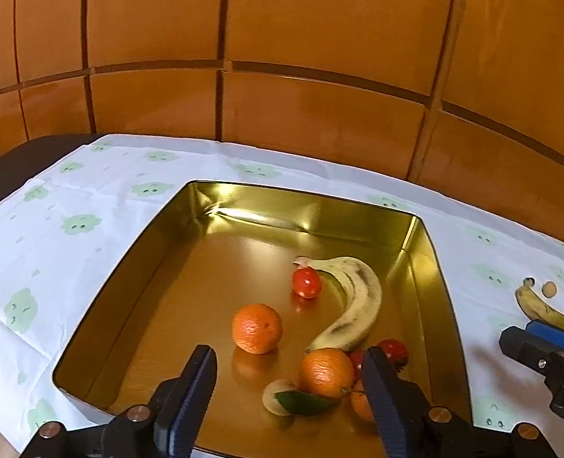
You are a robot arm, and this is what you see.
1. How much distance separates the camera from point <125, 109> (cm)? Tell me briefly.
64.1cm, roughly.
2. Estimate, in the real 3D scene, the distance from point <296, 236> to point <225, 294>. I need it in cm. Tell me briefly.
roughly 11.8cm
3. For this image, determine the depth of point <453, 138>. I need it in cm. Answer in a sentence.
It's 48.0cm away.
